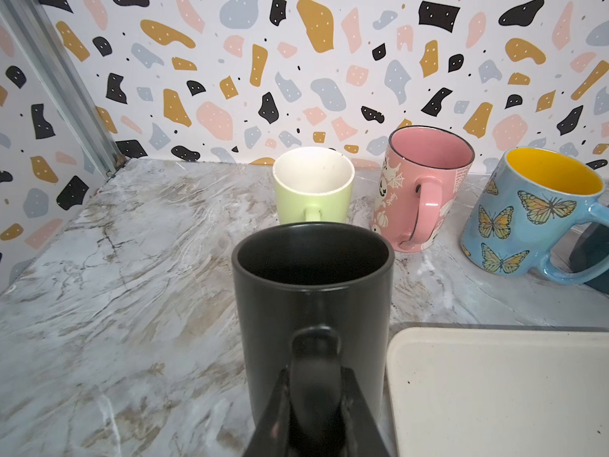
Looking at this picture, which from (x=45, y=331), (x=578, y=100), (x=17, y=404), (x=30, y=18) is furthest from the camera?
(x=578, y=100)

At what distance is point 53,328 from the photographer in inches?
10.26

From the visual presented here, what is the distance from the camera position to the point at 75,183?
0.444 m

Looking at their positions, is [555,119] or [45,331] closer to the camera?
[45,331]

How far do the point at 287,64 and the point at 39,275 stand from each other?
1.292 feet

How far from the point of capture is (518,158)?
26.5cm

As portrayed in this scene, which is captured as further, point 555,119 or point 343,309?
point 555,119

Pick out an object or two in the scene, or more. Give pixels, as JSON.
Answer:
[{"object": "green mug", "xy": [312, 186]}]

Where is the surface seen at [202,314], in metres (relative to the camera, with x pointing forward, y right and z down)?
(0.266, -0.103, 0.083)

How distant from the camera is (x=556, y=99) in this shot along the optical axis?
0.389 metres

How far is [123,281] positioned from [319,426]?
0.309 meters

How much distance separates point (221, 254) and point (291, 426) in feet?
0.897

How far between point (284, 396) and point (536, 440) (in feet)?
0.795

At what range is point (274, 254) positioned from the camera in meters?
0.147

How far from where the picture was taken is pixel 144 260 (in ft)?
1.039

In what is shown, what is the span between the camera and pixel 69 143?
431 millimetres

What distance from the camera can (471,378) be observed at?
0.212 metres

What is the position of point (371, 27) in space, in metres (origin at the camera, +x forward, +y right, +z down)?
(0.354, 0.092, -0.253)
